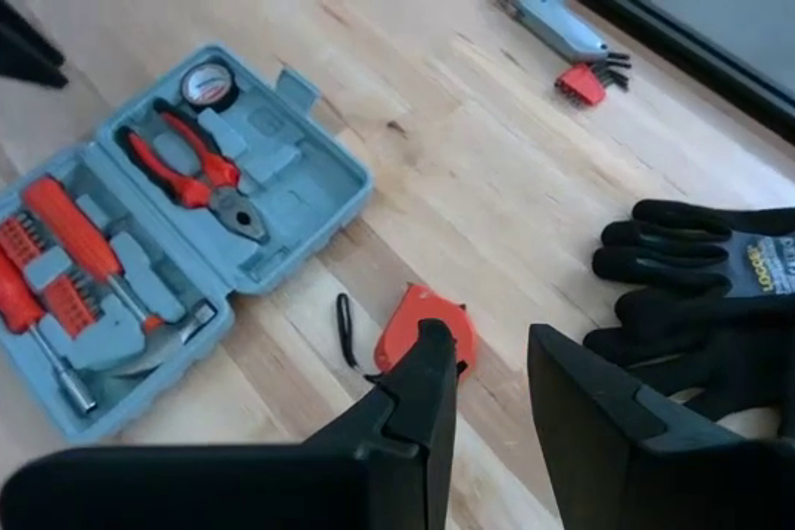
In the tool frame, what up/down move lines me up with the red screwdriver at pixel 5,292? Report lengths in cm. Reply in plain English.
For the arm to point straight at the red screwdriver at pixel 5,292, its up/down shift in gripper coordinates is 6.8cm down.

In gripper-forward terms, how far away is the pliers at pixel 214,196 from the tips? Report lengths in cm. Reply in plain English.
Looking down the gripper's axis, the fingertips are behind the pliers at pixel 214,196 by 23.8cm.

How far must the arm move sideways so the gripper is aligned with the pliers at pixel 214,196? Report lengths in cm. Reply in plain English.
The lateral move that lines the hand up with the pliers at pixel 214,196 is 17.9cm to the left.

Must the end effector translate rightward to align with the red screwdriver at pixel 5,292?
no

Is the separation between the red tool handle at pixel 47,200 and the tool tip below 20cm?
no

